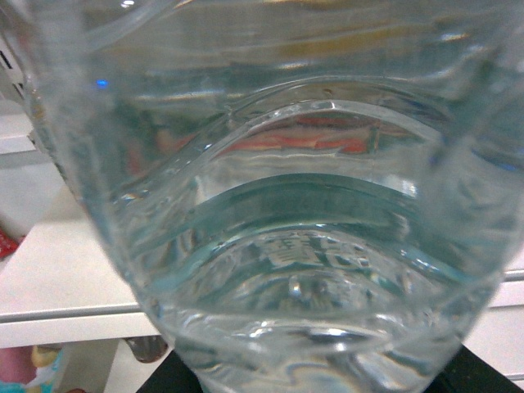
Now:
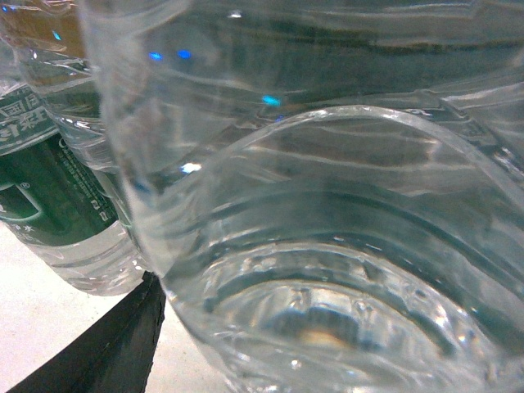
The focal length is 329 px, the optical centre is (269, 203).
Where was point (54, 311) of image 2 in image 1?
[85, 257]
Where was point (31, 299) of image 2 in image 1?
[70, 255]
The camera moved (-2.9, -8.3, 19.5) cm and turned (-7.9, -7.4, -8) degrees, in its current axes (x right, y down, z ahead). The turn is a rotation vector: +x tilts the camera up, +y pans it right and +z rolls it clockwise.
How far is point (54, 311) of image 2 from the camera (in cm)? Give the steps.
In image 1: (85, 257)
Lens distortion: small
With the camera's turn undone = (85, 257) rotated by (7.9, 7.4, 8) degrees = (136, 188)
Shift in y = 188 - 311 = -123 px
Pixels from centre = 188 - 203 = -15 px
Depth = (focal length * move down - pixels from centre * move ahead) / shift = (329 * (-8.3) - (-15) * 19.5) / (-123) = (-2730.7 - (-292.5)) / (-123) = -2438.2 / (-123) = 19.8 cm
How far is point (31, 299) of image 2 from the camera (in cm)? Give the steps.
In image 1: (70, 255)
Lens distortion: small
With the camera's turn undone = (70, 255) rotated by (7.9, 7.4, 8) degrees = (123, 184)
Shift in y = 184 - 299 = -115 px
Pixels from centre = 184 - 203 = -19 px
Depth = (focal length * move down - pixels from centre * move ahead) / shift = (329 * (-8.3) - (-19) * 19.5) / (-115) = (-2730.7 - (-370.5)) / (-115) = -2360.2 / (-115) = 20.5 cm
